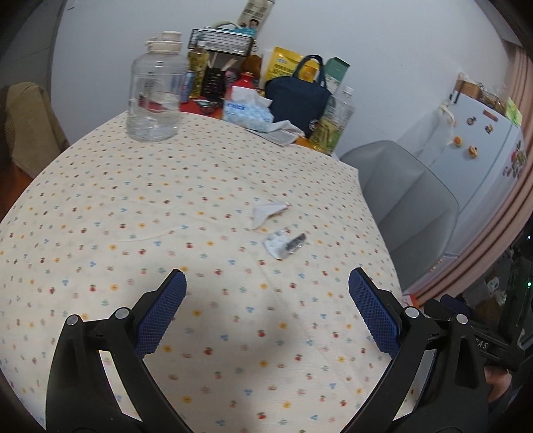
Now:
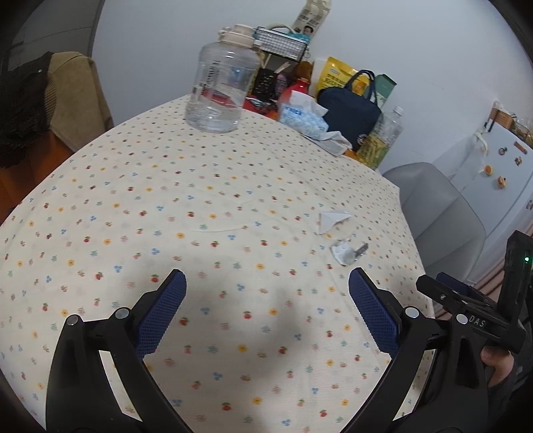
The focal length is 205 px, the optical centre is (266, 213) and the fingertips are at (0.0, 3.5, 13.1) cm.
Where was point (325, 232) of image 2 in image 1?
[258, 227]
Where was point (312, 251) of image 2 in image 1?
[242, 248]
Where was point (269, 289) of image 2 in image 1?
[192, 291]
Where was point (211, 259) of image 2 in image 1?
[138, 267]
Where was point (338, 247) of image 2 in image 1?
[273, 241]
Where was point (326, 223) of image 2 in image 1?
[259, 217]
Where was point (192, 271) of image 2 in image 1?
[122, 278]
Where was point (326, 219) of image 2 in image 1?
[259, 213]
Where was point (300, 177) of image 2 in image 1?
[236, 173]
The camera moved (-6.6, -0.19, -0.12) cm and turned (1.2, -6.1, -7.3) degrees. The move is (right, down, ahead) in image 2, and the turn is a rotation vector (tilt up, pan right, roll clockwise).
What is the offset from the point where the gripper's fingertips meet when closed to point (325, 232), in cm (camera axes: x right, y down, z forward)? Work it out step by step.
Same point in image 1: (258, 227)
Lens distortion: small
Corrected for the turn = (258, 227) rotated by (-1.2, 6.1, 7.3) degrees = (278, 232)
Shift in x = 278 - 325 = -47 px
Pixels from centre = 278 - 266 = 12 px
Depth = (focal length * move right - pixels from centre * move ahead) / shift = (205 * (-6.6) - 12 * (-0.12)) / (-47) = (-1353 - (-1.44)) / (-47) = -1351.56 / (-47) = 28.8 cm
Right of the camera ≈ 8.6 cm
Down from the camera ≈ 2.8 cm
Offset = (right, down, depth) - fingertips = (8.6, 2.8, 28.8) - (0.0, 3.5, 13.1) = (8.6, -0.7, 15.7) cm
Between the fingers? no
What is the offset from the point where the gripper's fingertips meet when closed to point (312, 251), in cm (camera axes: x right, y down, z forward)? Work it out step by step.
Same point in image 1: (242, 248)
Lens distortion: small
Corrected for the turn = (242, 248) rotated by (-1.2, 6.1, 7.3) degrees = (259, 250)
Shift in x = 259 - 312 = -53 px
Pixels from centre = 259 - 266 = -7 px
Depth = (focal length * move right - pixels from centre * move ahead) / shift = (205 * (-6.6) - (-7) * (-0.12)) / (-53) = (-1353 - 0.84) / (-53) = -1353.84 / (-53) = 25.5 cm
Right of the camera ≈ 6.0 cm
Down from the camera ≈ 5.0 cm
Offset = (right, down, depth) - fingertips = (6.0, 5.0, 25.5) - (0.0, 3.5, 13.1) = (6.0, 1.5, 12.4) cm
Between the fingers? no
